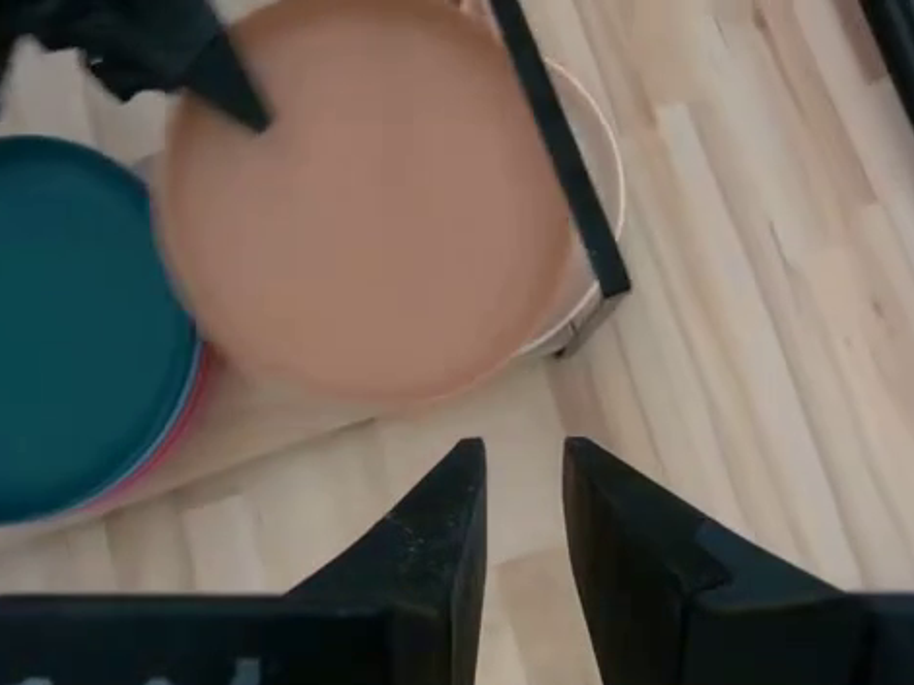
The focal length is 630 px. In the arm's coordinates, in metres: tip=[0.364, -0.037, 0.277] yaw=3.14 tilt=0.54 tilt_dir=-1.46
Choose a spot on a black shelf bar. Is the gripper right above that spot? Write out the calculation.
Black shelf bar: pixel (557, 158)
Spot straight below the gripper: (519, 464)
Offset right in the image ≈ 0.015 m
Offset up in the image ≈ 0.111 m
Image right, in the arm's axes = (cos(yaw), sin(yaw)) = (cos(3.14), sin(3.14)) = (-1.000, 0.002)
Image up, in the arm's axes = (-sin(yaw), cos(yaw)) = (-0.002, -1.000)
Move = offset right × image right + offset up × image up = 0.015 × (-1.000, 0.002) + 0.111 × (-0.002, -1.000) = (-0.015, -0.111) m
New position = tip + move = (0.364, -0.037) + (-0.015, -0.111) = (0.349, -0.148) m
Distance to move = √((-0.015)² + (-0.111)²) = 0.112 m
Lined up (within 0.02 m)? 0.112 ≥ 0.02, so no
